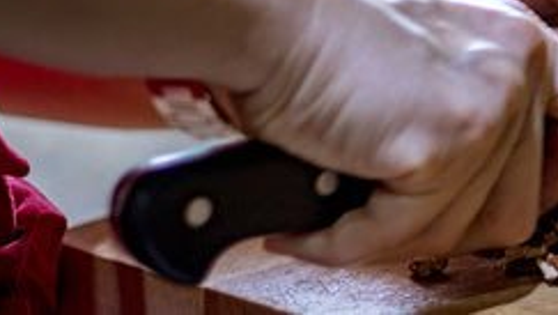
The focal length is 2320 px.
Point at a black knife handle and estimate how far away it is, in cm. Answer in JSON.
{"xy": [223, 203], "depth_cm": 67.2}
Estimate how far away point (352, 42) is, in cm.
65.5
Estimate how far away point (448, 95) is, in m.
0.662
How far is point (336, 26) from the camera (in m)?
0.655
